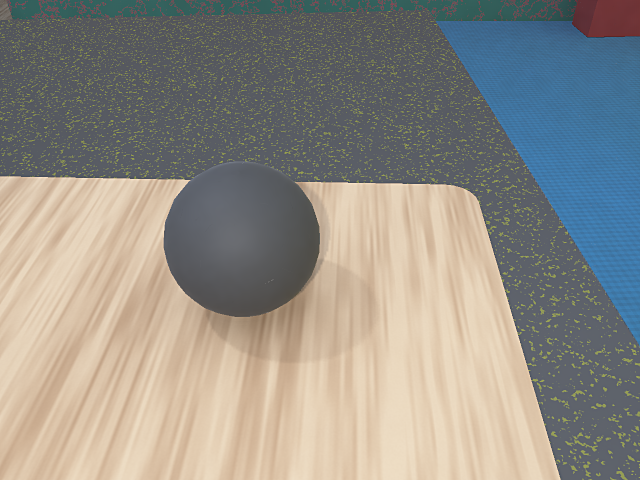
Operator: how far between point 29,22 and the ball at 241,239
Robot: approximately 44 cm
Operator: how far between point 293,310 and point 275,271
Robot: approximately 4 cm
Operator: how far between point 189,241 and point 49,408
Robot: approximately 7 cm
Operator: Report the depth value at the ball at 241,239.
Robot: approximately 18 cm
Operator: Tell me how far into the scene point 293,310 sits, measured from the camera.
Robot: approximately 22 cm
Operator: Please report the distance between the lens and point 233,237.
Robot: approximately 18 cm
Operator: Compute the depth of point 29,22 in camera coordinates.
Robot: approximately 51 cm
